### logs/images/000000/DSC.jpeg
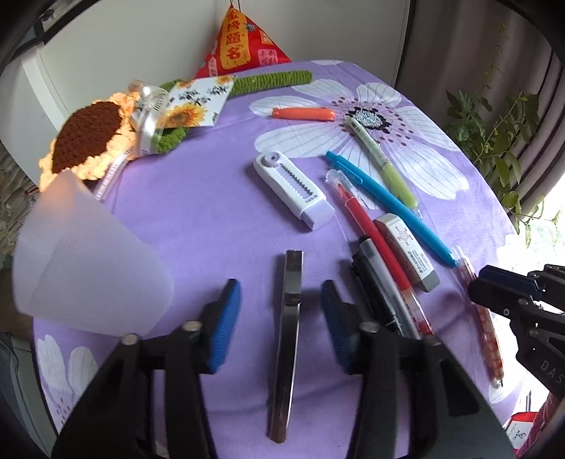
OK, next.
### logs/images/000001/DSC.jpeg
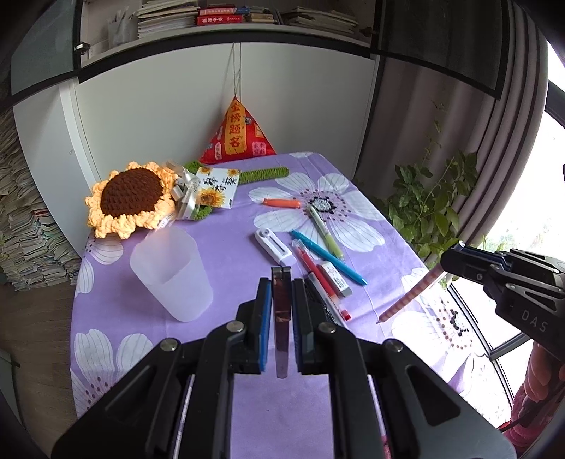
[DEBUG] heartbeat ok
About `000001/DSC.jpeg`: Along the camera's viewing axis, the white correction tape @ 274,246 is 31cm out.
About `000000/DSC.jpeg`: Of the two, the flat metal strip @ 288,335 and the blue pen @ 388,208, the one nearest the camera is the flat metal strip.
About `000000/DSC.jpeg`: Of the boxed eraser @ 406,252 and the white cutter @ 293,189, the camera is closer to the boxed eraser.
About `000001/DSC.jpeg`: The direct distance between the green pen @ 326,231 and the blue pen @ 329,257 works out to 5cm.
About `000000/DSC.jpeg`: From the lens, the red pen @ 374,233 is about 14cm away.
